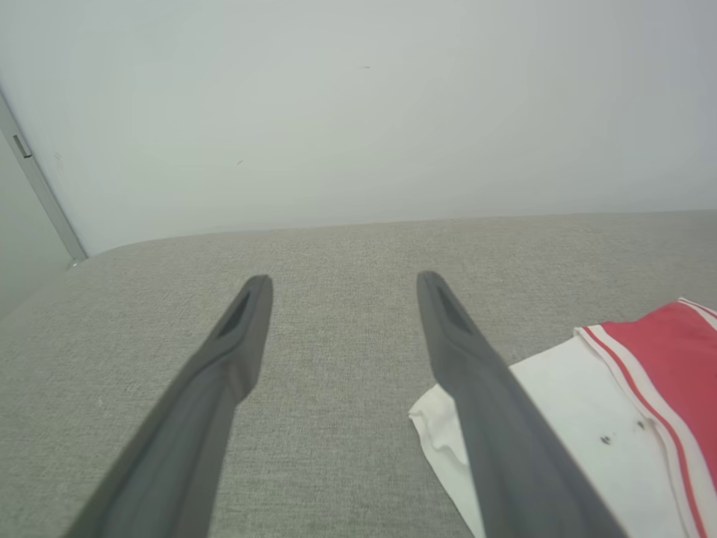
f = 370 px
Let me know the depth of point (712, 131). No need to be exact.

Point (712, 131) has a depth from the camera of 503 millimetres.

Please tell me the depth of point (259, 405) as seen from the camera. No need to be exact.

The depth of point (259, 405) is 221 millimetres.

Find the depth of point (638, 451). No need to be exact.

Measured from the camera, point (638, 451) is 177 millimetres away.

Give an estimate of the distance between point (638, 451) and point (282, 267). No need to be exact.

The estimated distance from point (282, 267) to point (638, 451) is 294 millimetres.

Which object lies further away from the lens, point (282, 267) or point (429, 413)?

Ranking point (282, 267) and point (429, 413) by depth, the farther comes out as point (282, 267).

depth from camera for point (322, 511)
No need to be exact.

The depth at point (322, 511) is 171 millimetres.

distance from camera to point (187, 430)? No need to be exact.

Relative to the camera, point (187, 430) sits at a depth of 65 millimetres.

